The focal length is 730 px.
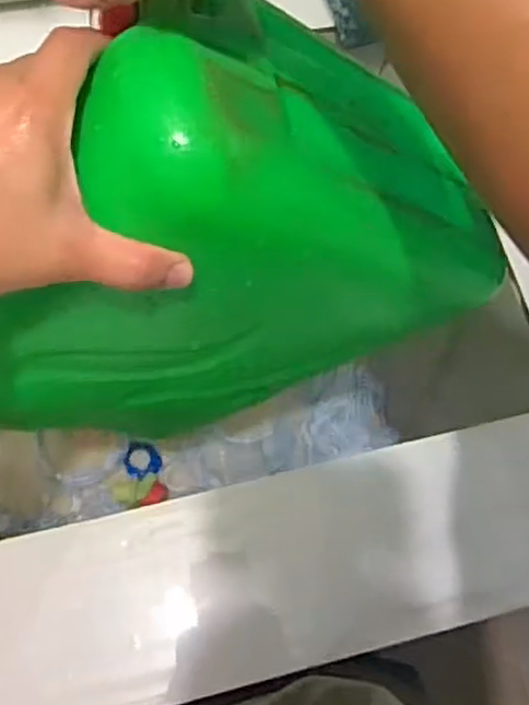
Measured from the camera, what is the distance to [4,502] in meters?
0.933

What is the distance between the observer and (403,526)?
58.2cm

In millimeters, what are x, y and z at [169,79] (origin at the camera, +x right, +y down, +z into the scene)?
(-43, -123, 311)

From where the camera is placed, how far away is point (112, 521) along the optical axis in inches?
22.76

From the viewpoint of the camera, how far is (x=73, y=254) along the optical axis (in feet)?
1.024

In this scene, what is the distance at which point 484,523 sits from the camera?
56.4cm

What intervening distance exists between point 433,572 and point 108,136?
0.408 m

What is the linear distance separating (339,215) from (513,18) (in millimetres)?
155

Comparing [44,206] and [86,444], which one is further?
[86,444]

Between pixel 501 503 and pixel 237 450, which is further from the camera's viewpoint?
pixel 237 450

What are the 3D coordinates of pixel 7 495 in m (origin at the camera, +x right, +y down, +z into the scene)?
(-0.323, 0.172, 0.935)

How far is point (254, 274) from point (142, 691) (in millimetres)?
350

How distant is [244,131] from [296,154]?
37mm

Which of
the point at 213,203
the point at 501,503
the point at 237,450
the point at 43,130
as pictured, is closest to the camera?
the point at 43,130

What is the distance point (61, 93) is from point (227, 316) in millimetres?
165

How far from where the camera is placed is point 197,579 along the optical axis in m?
0.591

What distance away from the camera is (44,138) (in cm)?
29.9

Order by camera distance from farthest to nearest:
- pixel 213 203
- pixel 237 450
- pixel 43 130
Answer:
pixel 237 450 > pixel 213 203 > pixel 43 130

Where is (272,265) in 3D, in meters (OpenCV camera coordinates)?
(0.004, -0.048, 0.381)

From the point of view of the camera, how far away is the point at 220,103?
311 millimetres

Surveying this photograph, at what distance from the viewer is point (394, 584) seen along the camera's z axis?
1.901 feet

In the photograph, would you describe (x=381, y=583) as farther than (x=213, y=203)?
Yes

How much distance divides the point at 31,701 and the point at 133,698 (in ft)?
0.237
